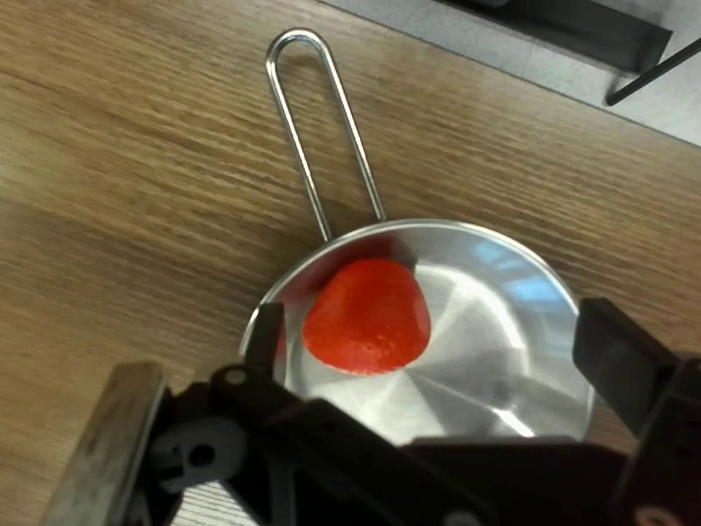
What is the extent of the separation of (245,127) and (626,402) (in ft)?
0.498

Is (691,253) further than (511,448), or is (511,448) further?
(691,253)

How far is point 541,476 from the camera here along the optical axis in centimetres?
8.9

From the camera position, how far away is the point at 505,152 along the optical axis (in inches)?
8.01

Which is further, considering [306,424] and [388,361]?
[388,361]

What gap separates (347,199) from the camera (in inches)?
8.17

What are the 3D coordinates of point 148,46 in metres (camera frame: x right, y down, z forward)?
(-0.072, -0.078, 0.190)

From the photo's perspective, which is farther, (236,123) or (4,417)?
(4,417)

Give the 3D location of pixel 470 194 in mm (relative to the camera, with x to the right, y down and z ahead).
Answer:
(46, -26, 207)

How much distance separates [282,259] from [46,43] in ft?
0.377

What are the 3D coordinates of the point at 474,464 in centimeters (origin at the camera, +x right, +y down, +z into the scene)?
(2.1, 3.4, 9.1)

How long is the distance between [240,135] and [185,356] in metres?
0.093

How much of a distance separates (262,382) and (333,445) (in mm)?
31

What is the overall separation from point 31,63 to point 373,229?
137mm

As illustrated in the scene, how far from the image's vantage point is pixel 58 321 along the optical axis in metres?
0.215

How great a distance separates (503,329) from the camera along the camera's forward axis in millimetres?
216

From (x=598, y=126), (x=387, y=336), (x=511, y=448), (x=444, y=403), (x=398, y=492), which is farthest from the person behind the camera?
(x=444, y=403)

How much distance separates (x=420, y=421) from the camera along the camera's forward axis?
0.226 meters

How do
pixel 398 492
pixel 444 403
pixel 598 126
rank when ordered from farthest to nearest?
pixel 444 403 → pixel 598 126 → pixel 398 492

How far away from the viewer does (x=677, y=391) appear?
106mm

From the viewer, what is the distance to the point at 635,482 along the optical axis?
7.6 centimetres

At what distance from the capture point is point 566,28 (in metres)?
0.832

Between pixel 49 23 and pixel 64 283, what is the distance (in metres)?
0.096
